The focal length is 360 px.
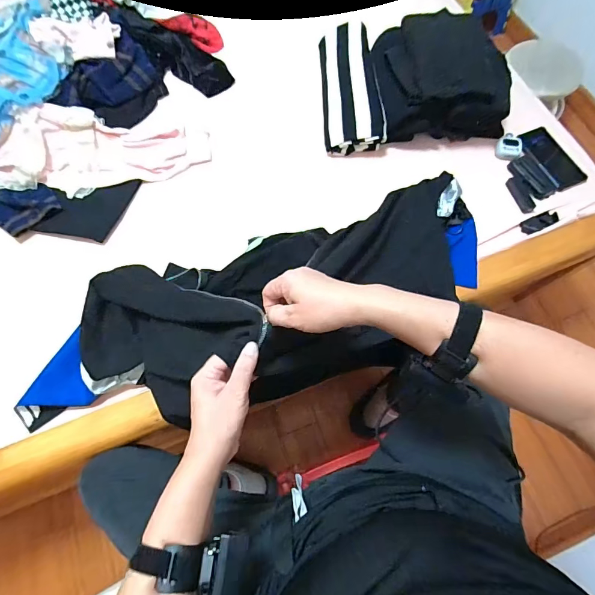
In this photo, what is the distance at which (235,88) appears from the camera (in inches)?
35.94

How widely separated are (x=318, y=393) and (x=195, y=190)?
0.686 meters

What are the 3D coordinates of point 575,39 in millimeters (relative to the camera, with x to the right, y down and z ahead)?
(1245, -1157, 1610)

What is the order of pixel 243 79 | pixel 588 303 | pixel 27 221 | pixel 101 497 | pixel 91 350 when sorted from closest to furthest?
pixel 101 497, pixel 91 350, pixel 27 221, pixel 243 79, pixel 588 303

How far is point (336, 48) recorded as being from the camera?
2.841 ft

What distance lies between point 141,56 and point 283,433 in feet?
3.541

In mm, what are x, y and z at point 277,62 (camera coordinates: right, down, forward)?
(-53, -614, 937)

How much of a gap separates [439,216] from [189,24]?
0.803m

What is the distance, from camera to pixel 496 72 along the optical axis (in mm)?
739

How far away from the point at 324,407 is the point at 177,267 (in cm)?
63.7

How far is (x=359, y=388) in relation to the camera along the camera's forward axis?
1074 mm

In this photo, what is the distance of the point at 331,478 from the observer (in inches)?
19.65

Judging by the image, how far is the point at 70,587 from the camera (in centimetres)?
94.0

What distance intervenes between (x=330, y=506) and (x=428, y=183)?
60.4 centimetres

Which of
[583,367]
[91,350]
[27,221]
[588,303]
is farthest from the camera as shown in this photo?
[588,303]

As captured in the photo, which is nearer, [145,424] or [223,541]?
[223,541]

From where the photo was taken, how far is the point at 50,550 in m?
0.974

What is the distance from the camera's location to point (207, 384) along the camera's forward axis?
405 mm

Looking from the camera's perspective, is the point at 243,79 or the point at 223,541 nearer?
the point at 223,541

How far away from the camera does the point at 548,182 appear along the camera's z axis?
78.9 centimetres

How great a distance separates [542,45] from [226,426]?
5.272 ft

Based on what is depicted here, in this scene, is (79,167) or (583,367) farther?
(79,167)

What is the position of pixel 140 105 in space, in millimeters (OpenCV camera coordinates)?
(-376, -461, 862)
